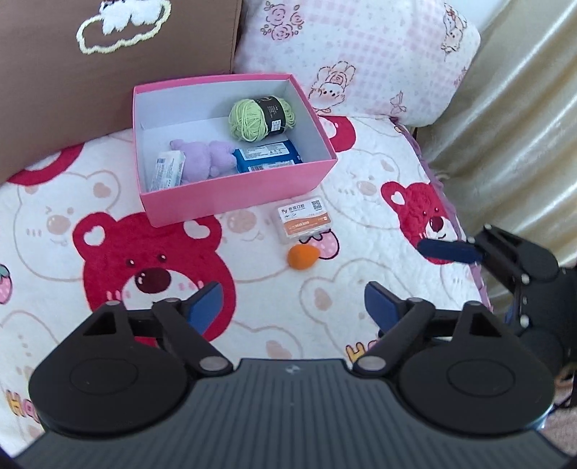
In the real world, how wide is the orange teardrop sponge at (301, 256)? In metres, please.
Approximately 0.049m.

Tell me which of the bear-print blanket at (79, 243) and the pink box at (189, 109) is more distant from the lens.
The pink box.

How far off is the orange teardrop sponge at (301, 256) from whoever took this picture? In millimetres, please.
Approximately 400mm.

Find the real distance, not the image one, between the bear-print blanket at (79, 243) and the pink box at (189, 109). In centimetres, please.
Approximately 29.7cm.

